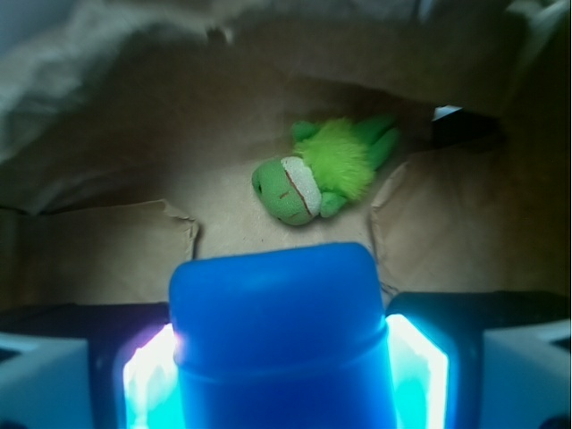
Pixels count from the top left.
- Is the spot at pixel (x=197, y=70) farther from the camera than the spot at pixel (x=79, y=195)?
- No
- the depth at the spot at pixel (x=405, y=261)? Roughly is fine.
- 16 centimeters
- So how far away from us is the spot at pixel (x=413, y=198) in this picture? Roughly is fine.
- 16 centimeters
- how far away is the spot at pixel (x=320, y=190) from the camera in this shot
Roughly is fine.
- 15 centimeters
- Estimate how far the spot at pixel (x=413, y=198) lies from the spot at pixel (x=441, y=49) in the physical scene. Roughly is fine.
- 9 centimeters
